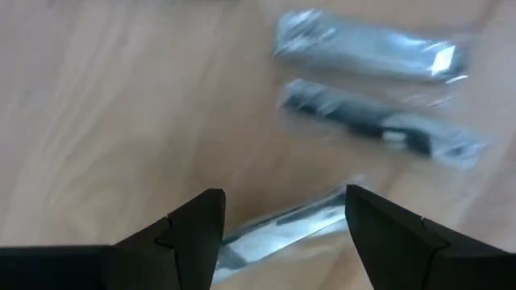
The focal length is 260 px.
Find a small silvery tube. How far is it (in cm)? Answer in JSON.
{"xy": [414, 133], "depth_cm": 10.9}
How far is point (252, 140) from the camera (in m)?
0.11
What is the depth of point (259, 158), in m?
0.11
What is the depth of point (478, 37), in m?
0.11
